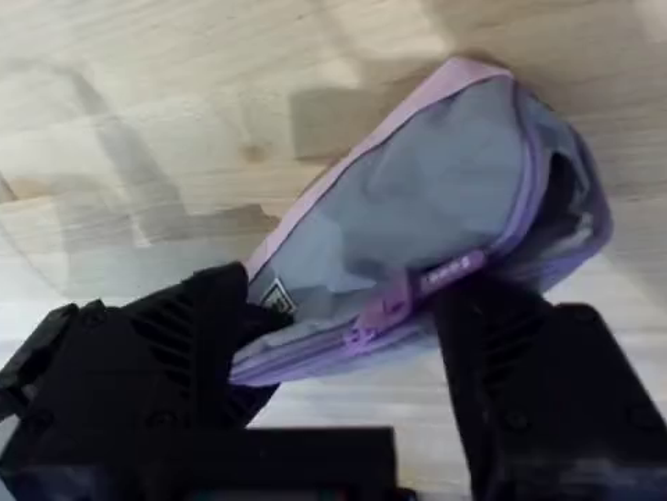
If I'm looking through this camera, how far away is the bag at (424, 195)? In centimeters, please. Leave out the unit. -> 19.7
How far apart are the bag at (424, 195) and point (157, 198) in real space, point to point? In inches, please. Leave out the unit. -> 7.7
